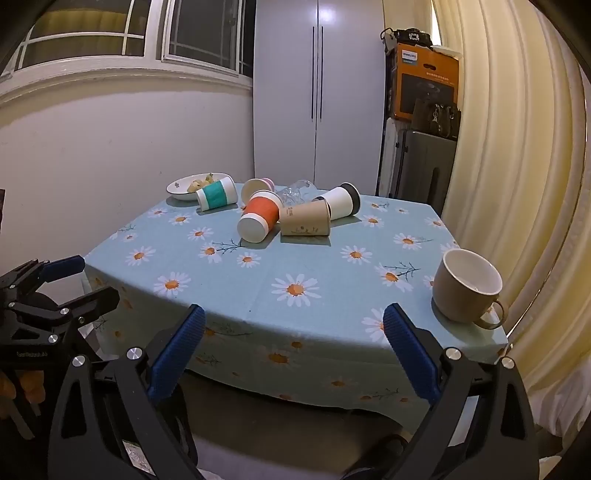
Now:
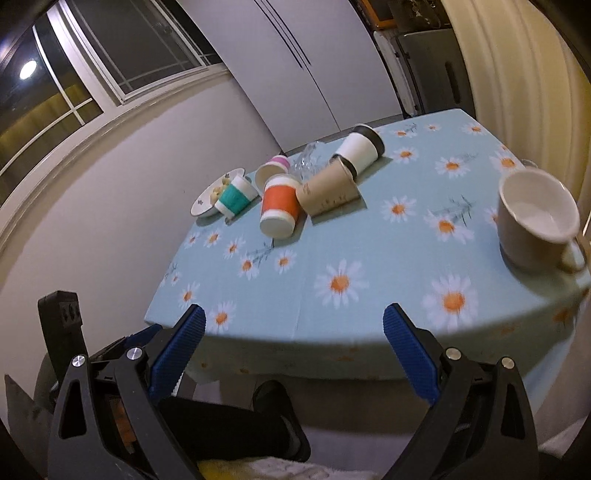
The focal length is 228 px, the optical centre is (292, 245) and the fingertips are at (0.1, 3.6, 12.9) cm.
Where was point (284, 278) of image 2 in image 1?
[245, 272]
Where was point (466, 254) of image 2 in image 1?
[403, 298]
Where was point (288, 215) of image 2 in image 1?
[266, 225]
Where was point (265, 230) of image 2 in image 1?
[240, 229]
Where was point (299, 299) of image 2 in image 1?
[256, 291]
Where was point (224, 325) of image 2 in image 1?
[174, 291]
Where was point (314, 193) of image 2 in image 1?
[295, 217]
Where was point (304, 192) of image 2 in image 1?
[286, 213]
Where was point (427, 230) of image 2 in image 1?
[376, 276]
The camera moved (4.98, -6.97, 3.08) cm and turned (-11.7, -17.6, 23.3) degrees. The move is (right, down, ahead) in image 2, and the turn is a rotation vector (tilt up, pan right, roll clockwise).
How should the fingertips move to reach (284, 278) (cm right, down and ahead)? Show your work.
In image 1: (245, 272)
Lens distortion: small
Corrected for the turn = (245, 272) rotated by (11.7, 17.6, -23.3) degrees = (319, 228)
Parallax in y = 228 - 278 = -50 px
Pixels from centre = 228 - 245 = -17 px
Depth = (focal length * move down - pixels from centre * move ahead) / parallax = (228 * (-6.97) - (-17) * 3.08) / (-50) = (-1589.16 - (-52.36)) / (-50) = -1536.8 / (-50) = 30.7 cm
Right of the camera = (x - centre x) * depth / focal length = (284 - 292) * 30.7 / 228 = -1.1 cm
Down from the camera = (y - centre y) * depth / focal length = (278 - 245) * 30.7 / 228 = 4.4 cm
Offset = (right, down, depth) - fingertips = (-1.1, 4.4, 30.7) - (0.1, 3.6, 12.9) = (-1.2, 0.8, 17.8) cm
Would the fingertips close on that exact spot? no
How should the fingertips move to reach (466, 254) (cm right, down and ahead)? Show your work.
In image 1: (403, 298)
Lens distortion: significant, but it mostly cancels in the depth
Corrected for the turn = (403, 298) rotated by (11.7, 17.6, -23.3) degrees = (512, 183)
Parallax in y = 183 - 254 = -71 px
Pixels from centre = 183 - 245 = -62 px
Depth = (focal length * move down - pixels from centre * move ahead) / parallax = (228 * (-6.97) - (-62) * 3.08) / (-71) = (-1589.16 - (-190.96)) / (-71) = -1398.2 / (-71) = 19.7 cm
Right of the camera ≈ 19.2 cm
Down from the camera ≈ 1.0 cm
Offset = (right, down, depth) - fingertips = (19.2, 1.0, 19.7) - (0.1, 3.6, 12.9) = (19.1, -2.6, 6.8) cm
Would the fingertips close on that exact spot? no
